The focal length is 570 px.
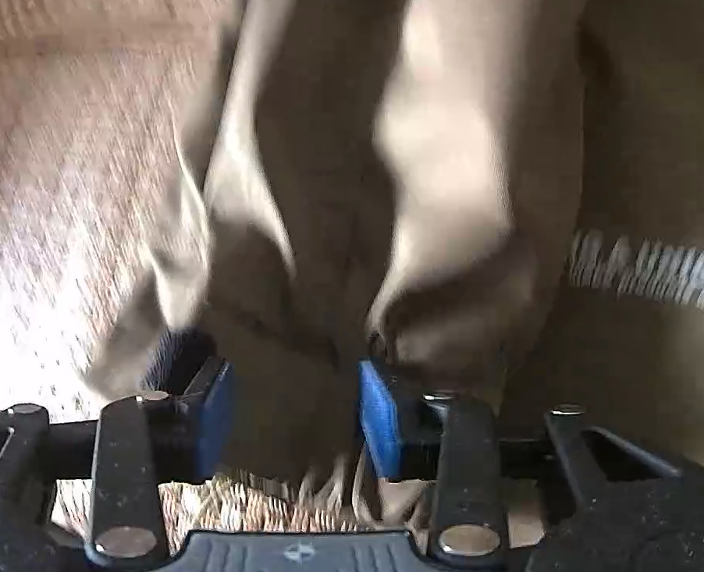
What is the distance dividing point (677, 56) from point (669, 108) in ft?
0.068

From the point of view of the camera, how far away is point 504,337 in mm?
147

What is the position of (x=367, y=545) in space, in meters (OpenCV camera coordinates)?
(0.002, 0.029, 0.061)

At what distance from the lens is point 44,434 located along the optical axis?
0.263 feet

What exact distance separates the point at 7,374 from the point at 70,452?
250mm

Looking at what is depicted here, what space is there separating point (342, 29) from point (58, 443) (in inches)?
5.53

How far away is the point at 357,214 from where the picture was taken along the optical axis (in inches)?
6.65

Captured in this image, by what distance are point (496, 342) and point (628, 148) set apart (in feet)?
0.280

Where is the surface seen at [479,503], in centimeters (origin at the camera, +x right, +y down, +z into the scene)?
(1.7, 2.7, 6.9)

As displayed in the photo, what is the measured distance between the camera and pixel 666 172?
16.9 centimetres

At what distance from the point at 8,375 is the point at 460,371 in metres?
0.260

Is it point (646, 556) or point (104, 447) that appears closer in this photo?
point (646, 556)

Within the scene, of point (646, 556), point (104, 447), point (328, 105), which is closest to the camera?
point (646, 556)

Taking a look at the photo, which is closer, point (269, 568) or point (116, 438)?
point (269, 568)

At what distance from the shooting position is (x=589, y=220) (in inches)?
6.95

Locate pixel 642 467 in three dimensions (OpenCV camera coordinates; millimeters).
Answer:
(45, 28, 78)

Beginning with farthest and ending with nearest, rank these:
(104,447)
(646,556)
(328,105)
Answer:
(328,105) > (104,447) > (646,556)

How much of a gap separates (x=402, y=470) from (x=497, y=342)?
0.061m

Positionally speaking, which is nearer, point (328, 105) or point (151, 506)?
point (151, 506)

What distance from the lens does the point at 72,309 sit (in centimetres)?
26.8

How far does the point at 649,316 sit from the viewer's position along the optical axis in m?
0.168

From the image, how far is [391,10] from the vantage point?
0.549 feet

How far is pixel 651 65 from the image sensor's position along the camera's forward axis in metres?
0.172
